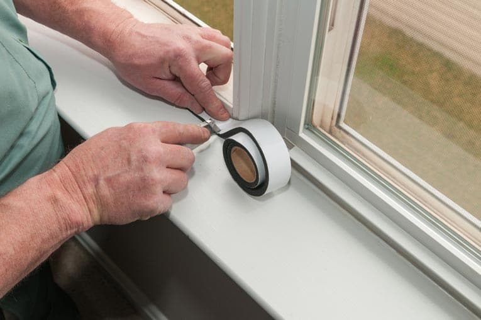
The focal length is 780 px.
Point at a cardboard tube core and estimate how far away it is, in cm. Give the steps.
Location: (243, 164)
Opposite edges: (234, 147), (253, 181)
Size in the image = √((253 - 234)² + (181 - 147)²) = 39 px
Physical size ≈ 4.1 cm
Distance = focal length · physical size / size in the image = 780 · 4.1 / 39 = 82.0 cm
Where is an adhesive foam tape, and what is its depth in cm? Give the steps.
Location: (254, 154)
Opposite edges: (204, 112), (281, 187)
Size in the image = √((281 - 204)² + (187 - 112)²) = 107 px
Physical size ≈ 10.8 cm
Distance = focal length · physical size / size in the image = 780 · 10.8 / 107 = 78.7 cm
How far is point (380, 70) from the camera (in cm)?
72.9
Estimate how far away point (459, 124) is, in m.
0.696
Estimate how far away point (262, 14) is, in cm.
74.3
